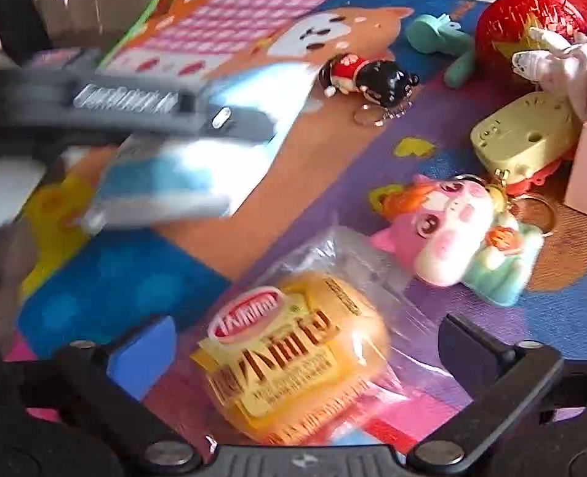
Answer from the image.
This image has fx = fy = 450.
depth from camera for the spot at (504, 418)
The depth is 64 mm.

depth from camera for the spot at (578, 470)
The depth is 48 mm.

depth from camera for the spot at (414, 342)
The depth is 181 mm.

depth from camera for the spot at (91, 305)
The depth is 225 mm.

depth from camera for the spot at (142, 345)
The depth is 104 mm.

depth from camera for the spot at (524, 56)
The depth is 207 mm.

